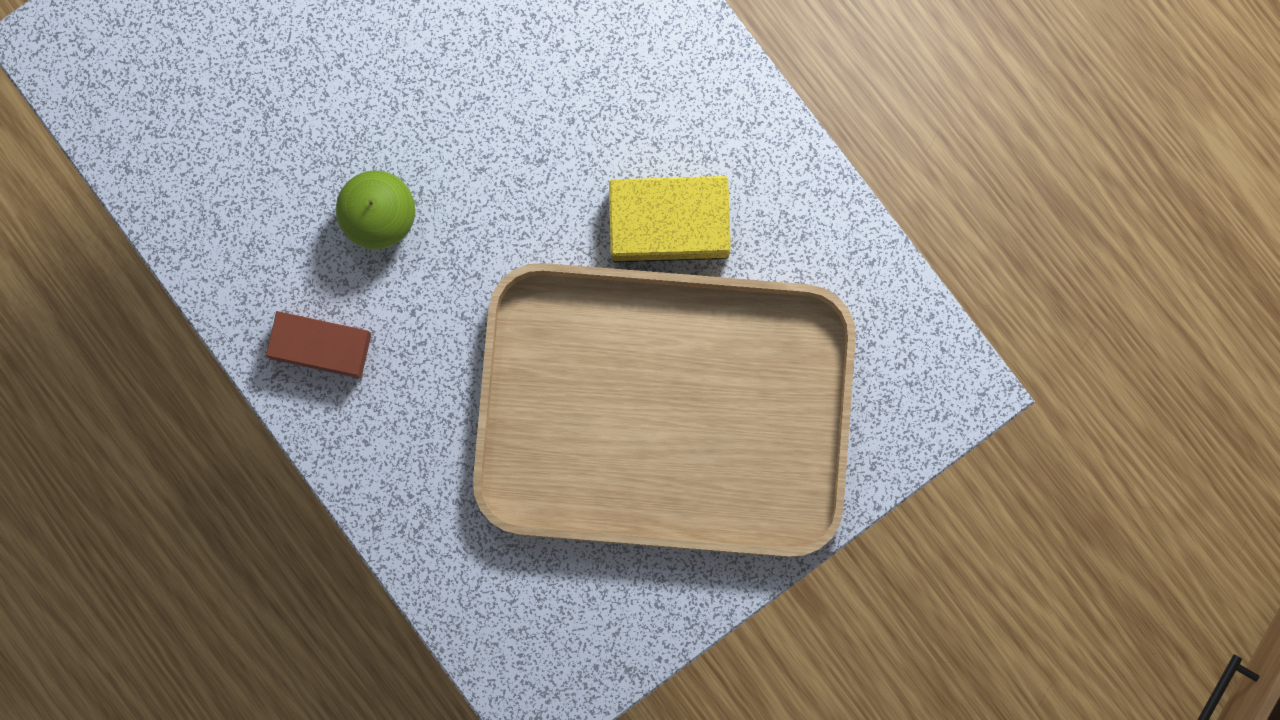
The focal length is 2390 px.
Relative to the camera, the sponge at [669, 219] sits at a depth of 6.5 ft.
Relative to the camera, the block at [318, 344] sits at a depth of 6.5 ft.
The depth of pixel [134, 201] is 6.6 ft.
The camera depth at the tray at [665, 410] is 6.5 ft.
From the viewpoint of this photo, pixel [224, 214] is 6.6 ft away.
The depth of pixel [381, 166] is 6.6 ft.
